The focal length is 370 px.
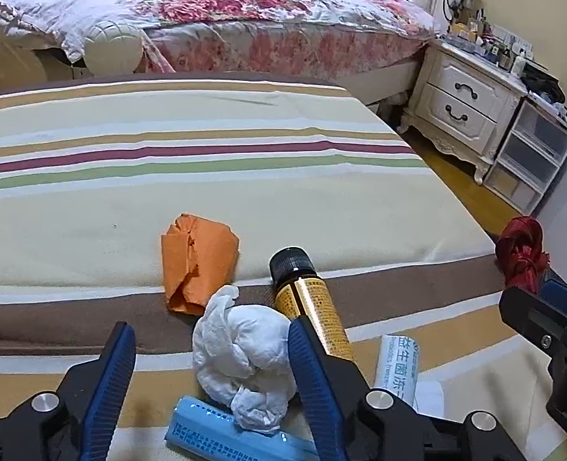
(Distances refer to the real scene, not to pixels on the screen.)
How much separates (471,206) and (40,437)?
1.738m

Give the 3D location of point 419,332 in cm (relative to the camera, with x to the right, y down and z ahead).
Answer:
(7.0, 5.0, 17.4)

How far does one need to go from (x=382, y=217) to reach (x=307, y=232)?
0.186 ft

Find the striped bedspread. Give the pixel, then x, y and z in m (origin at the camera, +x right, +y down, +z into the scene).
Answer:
(25, 207), at (-0.144, -0.014, 0.173)

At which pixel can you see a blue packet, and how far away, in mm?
[255, 455], 107 mm

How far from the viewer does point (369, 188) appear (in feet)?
0.827

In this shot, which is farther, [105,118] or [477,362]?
[105,118]

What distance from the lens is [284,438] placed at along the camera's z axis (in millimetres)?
113

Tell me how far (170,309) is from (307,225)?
93 mm

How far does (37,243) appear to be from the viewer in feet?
0.516

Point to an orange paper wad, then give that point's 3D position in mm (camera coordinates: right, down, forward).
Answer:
(197,258), at (-37, 12, 157)

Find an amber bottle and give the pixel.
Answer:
[312,310]

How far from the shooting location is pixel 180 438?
10.8cm

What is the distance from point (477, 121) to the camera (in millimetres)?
1567

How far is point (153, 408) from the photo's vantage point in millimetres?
119

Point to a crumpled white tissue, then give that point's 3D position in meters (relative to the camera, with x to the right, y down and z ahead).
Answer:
[243,364], at (-0.012, 0.042, 0.111)

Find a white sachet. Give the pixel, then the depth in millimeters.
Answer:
(397, 364), 143 millimeters

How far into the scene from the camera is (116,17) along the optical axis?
49.0 centimetres

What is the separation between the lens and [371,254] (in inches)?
8.08

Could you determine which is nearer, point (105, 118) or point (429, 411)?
point (429, 411)

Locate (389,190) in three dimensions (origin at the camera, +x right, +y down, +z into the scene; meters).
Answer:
(0.077, -0.029, 0.257)

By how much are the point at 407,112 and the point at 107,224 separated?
186.5cm
